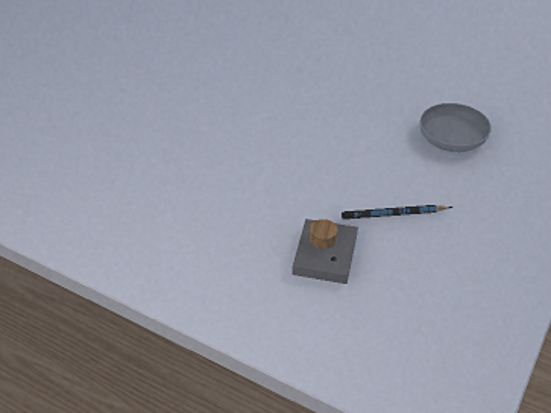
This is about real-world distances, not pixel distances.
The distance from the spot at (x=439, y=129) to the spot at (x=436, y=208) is 0.160m.
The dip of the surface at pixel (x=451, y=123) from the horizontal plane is 1 degree.
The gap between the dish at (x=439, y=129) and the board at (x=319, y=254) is 0.190m.
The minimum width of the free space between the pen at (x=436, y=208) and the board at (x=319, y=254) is 0.020m.
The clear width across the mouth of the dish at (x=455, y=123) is 0.090m.
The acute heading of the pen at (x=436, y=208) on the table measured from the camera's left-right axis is 6 degrees.
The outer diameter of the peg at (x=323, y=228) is 0.031m.
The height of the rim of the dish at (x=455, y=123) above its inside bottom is 0.015m.
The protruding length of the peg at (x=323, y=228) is 0.016m.
